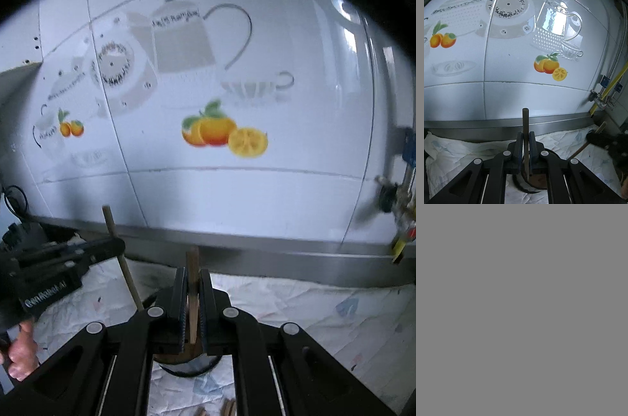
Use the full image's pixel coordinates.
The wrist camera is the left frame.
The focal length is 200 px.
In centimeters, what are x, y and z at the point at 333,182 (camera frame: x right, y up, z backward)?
(15.7, 3.5, -20.9)

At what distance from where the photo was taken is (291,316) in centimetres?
27.0

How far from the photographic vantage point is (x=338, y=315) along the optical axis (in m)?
0.240

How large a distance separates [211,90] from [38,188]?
47.9 centimetres

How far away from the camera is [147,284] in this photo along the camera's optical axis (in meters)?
0.357

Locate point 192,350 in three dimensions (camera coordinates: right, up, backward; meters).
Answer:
(-0.013, -0.147, -0.166)

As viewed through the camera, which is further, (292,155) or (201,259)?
(201,259)

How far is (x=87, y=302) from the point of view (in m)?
0.321

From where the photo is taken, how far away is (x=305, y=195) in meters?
0.231

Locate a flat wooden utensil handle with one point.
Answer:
[192, 261]

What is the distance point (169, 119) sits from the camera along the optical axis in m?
0.217

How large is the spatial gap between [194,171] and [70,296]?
391mm

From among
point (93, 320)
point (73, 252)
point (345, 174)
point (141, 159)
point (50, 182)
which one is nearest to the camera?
point (73, 252)

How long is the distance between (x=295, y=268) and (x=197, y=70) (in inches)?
11.49

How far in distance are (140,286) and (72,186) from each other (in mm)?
248

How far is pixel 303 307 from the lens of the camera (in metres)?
0.264

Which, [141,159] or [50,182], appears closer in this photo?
[141,159]

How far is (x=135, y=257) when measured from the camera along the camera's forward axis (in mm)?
354
